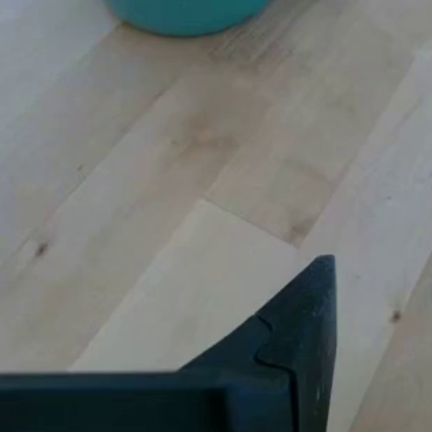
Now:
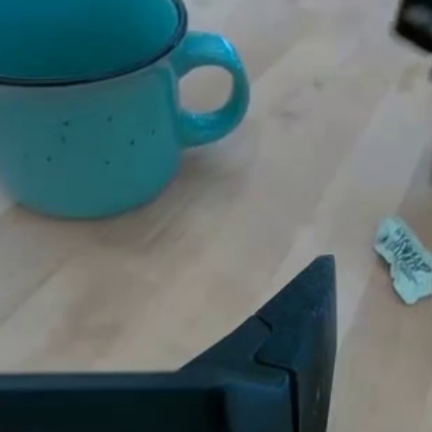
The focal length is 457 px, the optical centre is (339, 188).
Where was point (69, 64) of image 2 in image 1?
out of view
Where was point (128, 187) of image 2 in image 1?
out of view
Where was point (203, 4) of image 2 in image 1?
out of view
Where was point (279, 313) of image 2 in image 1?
on the gripper
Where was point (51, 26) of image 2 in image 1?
out of view
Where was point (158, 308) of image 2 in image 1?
[273, 124]
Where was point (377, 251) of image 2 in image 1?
out of view
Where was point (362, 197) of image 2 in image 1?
out of view
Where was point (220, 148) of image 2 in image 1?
out of view
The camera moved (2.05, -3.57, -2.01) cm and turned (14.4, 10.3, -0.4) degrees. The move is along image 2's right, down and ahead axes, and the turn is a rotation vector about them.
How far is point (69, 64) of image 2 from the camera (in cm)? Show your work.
In image 1: out of view, so can't triangulate
Estimated depth ≈ 25.3 cm
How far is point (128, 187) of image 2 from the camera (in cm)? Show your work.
In image 1: out of view, so can't triangulate
Estimated depth ≈ 23.7 cm
